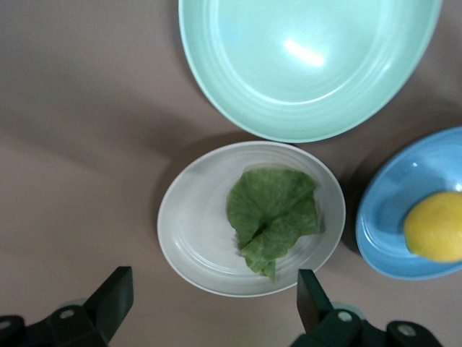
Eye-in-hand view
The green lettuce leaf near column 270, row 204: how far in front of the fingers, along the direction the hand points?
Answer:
Estimated 12.8 centimetres.
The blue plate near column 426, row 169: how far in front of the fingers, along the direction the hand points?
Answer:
Estimated 14.3 centimetres.
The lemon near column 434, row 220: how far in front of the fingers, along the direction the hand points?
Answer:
Estimated 12.8 centimetres.
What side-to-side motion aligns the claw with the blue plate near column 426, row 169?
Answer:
Maybe 22.0 centimetres right.
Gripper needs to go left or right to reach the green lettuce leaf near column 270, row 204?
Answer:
Should be right.
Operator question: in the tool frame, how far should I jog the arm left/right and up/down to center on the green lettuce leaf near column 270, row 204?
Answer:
Move 4.8 centimetres right and 2.3 centimetres up.
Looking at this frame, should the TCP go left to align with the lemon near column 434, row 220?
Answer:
no
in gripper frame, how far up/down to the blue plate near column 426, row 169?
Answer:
Move 5.8 centimetres up.
